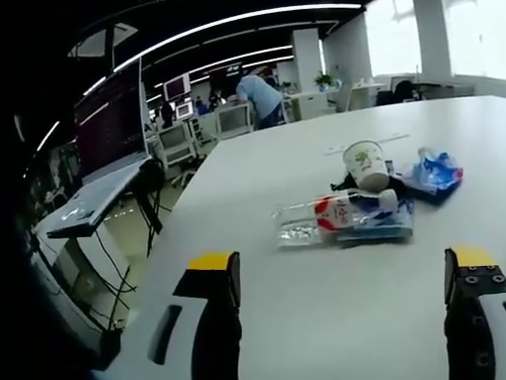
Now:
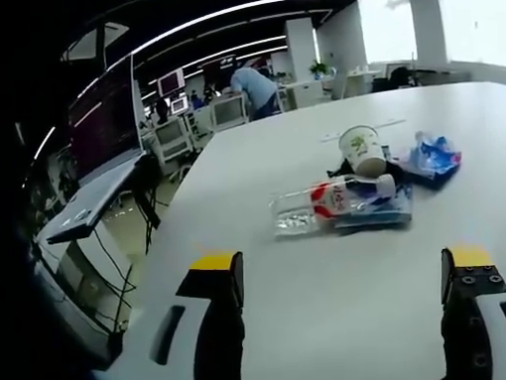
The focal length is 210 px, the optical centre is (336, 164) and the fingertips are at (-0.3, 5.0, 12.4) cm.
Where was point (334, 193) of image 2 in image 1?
[337, 207]
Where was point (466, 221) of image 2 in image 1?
[467, 236]
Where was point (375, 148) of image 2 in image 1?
[379, 163]
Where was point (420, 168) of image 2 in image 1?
[422, 183]
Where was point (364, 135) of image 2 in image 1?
[368, 150]
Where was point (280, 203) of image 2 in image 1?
[283, 215]
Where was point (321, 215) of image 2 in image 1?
[324, 228]
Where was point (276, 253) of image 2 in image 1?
[279, 263]
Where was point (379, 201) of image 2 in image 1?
[381, 216]
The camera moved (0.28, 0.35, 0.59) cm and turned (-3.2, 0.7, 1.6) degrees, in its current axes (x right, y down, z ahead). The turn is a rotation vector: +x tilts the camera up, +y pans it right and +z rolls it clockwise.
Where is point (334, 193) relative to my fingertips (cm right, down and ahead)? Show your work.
Match in image 1: (337, 207)
Lens distortion: small
With the camera's turn undone = (337, 207) rotated by (3.2, -0.7, -1.6) degrees = (335, 195)
Disparity in y = 195 − 193 = 2 px, too small to triangulate
Depth by eye ≈ 26.6 cm
Right of the camera = (x − centre x) × depth ÷ focal length = (334 − 336) × 26.6 ÷ 210 = -0.3 cm
Down from the camera = (y − centre y) × depth ÷ focal length = (193 − 164) × 26.6 ÷ 210 = 3.7 cm
Offset = (right, down, depth) − fingertips = (-0.3, 3.7, 26.6) − (-0.3, 5.0, 12.4) = (0.0, -1.3, 14.2) cm
Would closing now pinch that exact spot? no
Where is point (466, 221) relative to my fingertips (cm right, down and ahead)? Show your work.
Match in image 1: (467, 236)
Lens distortion: too large to triangulate
Depth by eye ≈ 24.2 cm
Right of the camera ≈ 17.9 cm
Down from the camera ≈ 8.0 cm
Offset = (right, down, depth) − fingertips = (17.9, 8.0, 24.2) − (-0.3, 5.0, 12.4) = (18.2, 3.0, 11.8) cm
Would closing now pinch that exact spot? no
